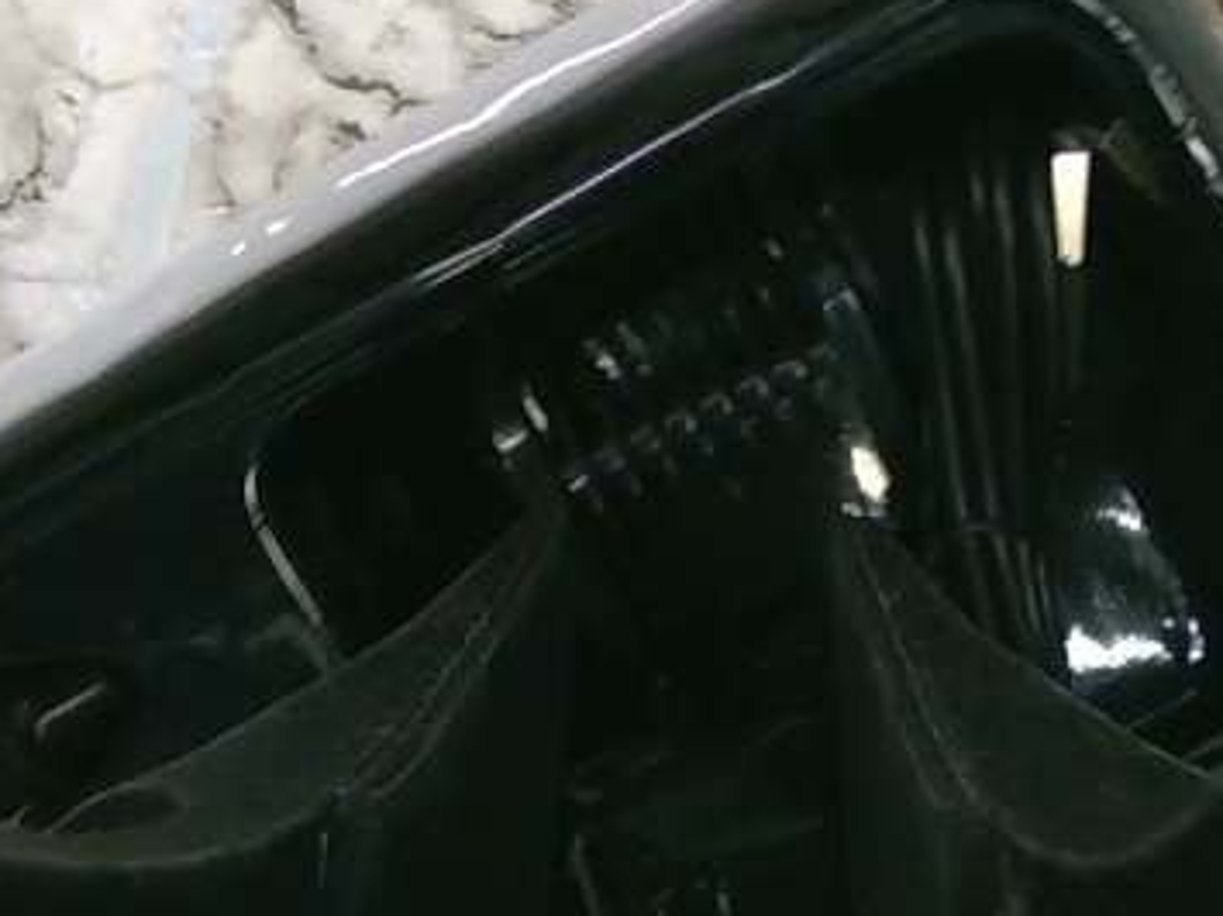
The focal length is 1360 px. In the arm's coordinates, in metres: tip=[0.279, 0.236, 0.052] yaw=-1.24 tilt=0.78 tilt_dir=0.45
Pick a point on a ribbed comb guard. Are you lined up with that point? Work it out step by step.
Ribbed comb guard: at (690, 401)
Going straight down, the gripper lands at: (697, 546)
Gap right in the picture: about 0.000 m
Gap up in the picture: about 0.017 m
Picture right, in the arm's axes = (cos(yaw), sin(yaw)) = (cos(-1.24), sin(-1.24)) = (0.325, -0.946)
Picture up, in the arm's axes = (-sin(yaw), cos(yaw)) = (0.946, 0.325)
Move = gap right * picture right + gap up * picture up = 0.000 * (0.325, -0.946) + 0.017 * (0.946, 0.325) = (0.016, 0.006) m
New position = tip + move = (0.279, 0.236) + (0.016, 0.006) = (0.295, 0.242) m
Length of the move = sqrt(0.016^2 + 0.006^2) = 0.017 m
Lined up (within 0.02 m)? 0.017 < 0.02, so yes
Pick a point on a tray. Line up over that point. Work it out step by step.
Tray: at (497, 225)
Going straight down, the gripper lands at: (697, 546)
Gap right in the picture: about -0.021 m
Gap up in the picture: about 0.036 m
Picture right, in the arm's axes = (cos(yaw), sin(yaw)) = (cos(-1.24), sin(-1.24)) = (0.325, -0.946)
Picture up, in the arm's axes = (-sin(yaw), cos(yaw)) = (0.946, 0.325)
Move = gap right * picture right + gap up * picture up = -0.021 * (0.325, -0.946) + 0.036 * (0.946, 0.325) = (0.027, 0.032) m
New position = tip + move = (0.279, 0.236) + (0.027, 0.032) = (0.306, 0.268) m
Length of the move = sqrt(0.027^2 + 0.032^2) = 0.042 m
Lined up before the move (within 0.02 m)? 0.042 >= 0.02, so no
